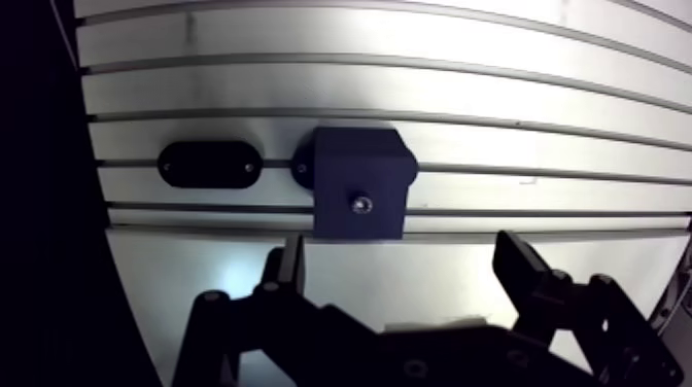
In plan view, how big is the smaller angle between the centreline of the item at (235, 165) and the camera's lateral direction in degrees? 5 degrees
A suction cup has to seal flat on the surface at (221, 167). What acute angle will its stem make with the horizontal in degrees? 68 degrees
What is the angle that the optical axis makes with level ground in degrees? 64 degrees
